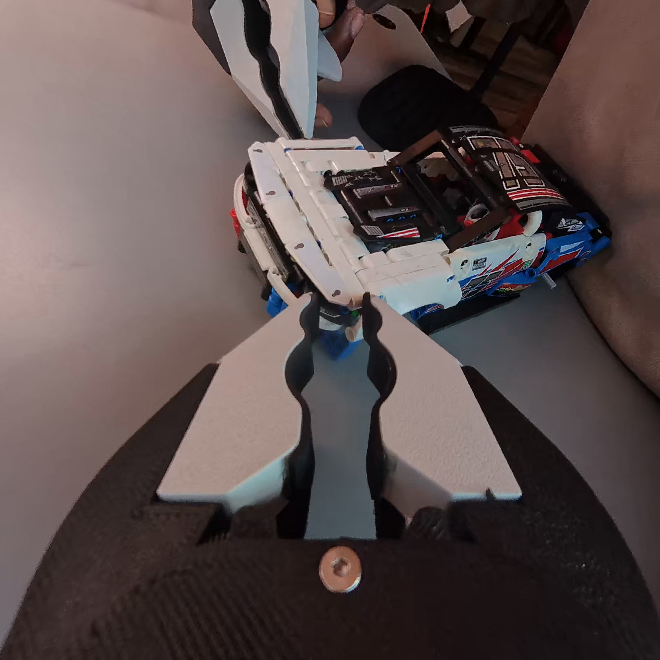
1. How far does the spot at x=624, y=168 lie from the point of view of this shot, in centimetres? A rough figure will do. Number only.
24
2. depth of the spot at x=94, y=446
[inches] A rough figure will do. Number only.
5
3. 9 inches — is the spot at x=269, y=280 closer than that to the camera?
Yes
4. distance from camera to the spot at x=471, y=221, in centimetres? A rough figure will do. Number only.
19
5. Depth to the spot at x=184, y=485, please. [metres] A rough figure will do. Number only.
0.07
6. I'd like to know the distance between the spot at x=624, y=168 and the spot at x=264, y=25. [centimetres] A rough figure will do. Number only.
26
